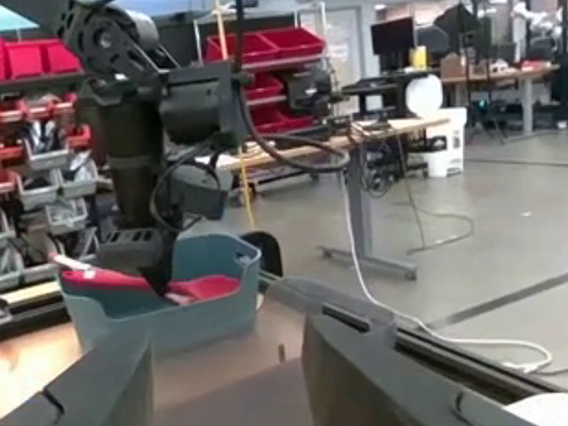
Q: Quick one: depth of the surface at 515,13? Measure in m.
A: Roughly 5.85 meters.
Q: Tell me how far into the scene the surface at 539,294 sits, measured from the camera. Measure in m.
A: Roughly 2.84 meters.
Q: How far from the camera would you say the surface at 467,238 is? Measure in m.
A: Roughly 3.73 meters.
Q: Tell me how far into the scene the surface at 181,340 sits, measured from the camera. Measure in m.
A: Roughly 0.55 meters.
